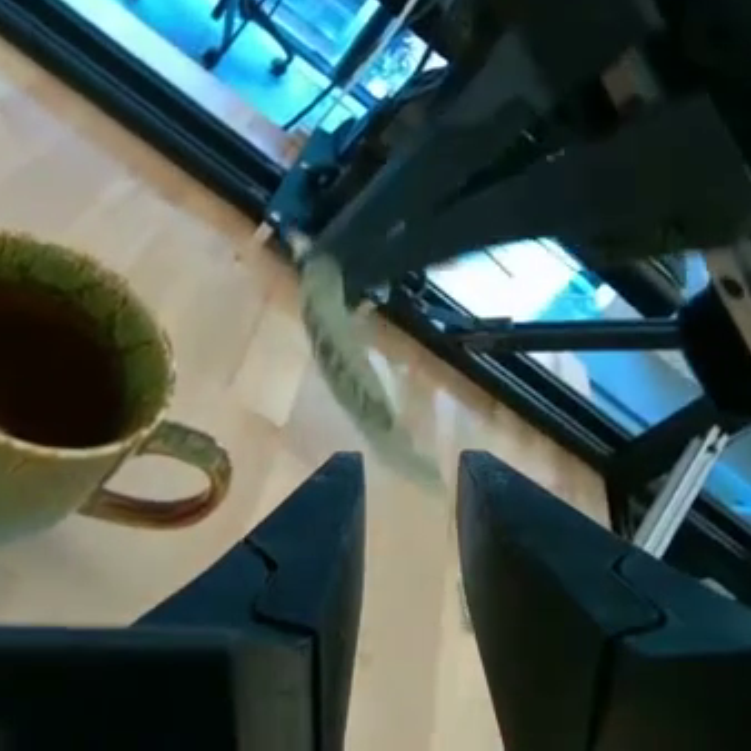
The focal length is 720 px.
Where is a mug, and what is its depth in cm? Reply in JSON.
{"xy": [21, 374], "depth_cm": 32.1}
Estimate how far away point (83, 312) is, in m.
0.30
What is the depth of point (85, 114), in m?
0.55
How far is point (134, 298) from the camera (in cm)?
29.7
